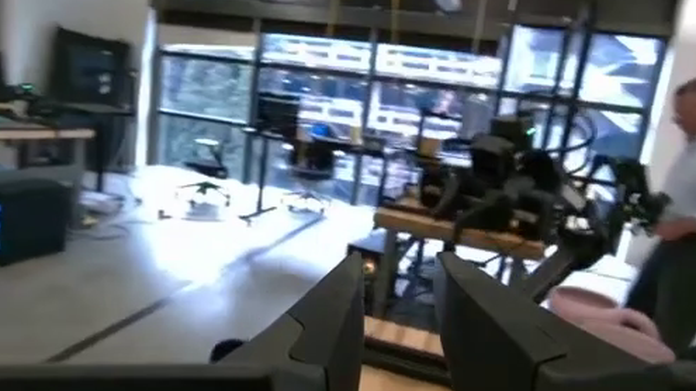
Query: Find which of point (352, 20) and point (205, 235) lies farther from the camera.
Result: Point (352, 20) is more distant.
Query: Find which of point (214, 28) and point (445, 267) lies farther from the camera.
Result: Point (214, 28) is more distant.
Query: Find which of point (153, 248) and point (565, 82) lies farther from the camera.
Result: Point (565, 82) is more distant.
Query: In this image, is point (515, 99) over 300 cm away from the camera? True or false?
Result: True.
